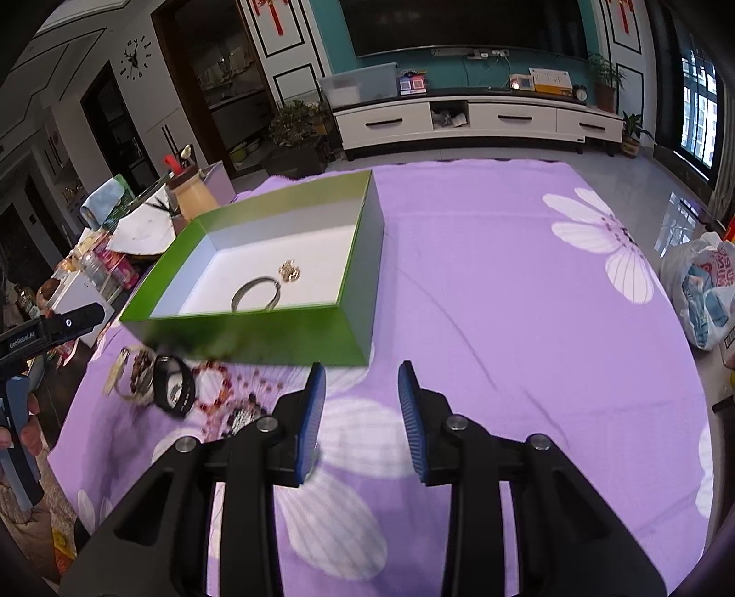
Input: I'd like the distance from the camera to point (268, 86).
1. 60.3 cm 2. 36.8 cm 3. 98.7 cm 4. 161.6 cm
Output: 4
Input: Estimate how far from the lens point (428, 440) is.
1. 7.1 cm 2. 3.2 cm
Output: 1
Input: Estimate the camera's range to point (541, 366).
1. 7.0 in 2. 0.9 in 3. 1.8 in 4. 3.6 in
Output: 1
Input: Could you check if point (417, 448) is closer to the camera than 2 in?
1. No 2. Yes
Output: 1
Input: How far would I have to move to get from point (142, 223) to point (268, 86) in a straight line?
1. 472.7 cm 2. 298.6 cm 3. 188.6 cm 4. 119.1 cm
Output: 3
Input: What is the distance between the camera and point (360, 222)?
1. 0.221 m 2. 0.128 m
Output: 1
